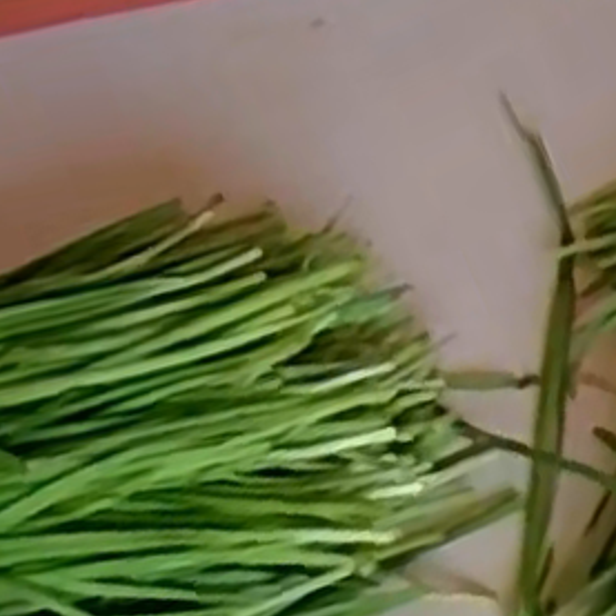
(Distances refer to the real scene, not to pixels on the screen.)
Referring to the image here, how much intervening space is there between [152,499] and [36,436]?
0.118 feet

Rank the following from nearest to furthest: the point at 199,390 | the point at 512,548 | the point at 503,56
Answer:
1. the point at 199,390
2. the point at 512,548
3. the point at 503,56

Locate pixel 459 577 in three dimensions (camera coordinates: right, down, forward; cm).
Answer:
(4.6, 8.0, 42.8)

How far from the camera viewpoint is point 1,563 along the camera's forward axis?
1.269 ft

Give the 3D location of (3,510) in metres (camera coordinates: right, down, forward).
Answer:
(-0.079, 0.052, 0.382)

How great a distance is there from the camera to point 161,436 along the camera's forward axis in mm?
379

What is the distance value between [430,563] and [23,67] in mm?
274

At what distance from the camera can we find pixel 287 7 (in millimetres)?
599

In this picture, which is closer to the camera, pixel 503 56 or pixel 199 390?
pixel 199 390

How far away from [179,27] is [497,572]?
280 mm

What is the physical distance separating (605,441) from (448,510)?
0.06 m

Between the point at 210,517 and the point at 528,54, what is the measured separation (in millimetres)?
286

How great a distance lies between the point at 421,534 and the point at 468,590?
0.84 inches

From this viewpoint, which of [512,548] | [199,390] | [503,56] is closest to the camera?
[199,390]

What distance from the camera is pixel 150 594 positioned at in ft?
1.31

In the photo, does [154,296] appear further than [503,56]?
No

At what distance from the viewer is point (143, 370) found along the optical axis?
0.38m

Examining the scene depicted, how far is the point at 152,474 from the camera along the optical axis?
385 mm

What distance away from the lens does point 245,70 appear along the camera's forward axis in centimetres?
57.5

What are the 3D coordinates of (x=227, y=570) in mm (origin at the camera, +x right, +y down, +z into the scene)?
(-22, 72, 402)

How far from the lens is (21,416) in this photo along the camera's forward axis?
0.38 metres

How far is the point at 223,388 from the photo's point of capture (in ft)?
1.26
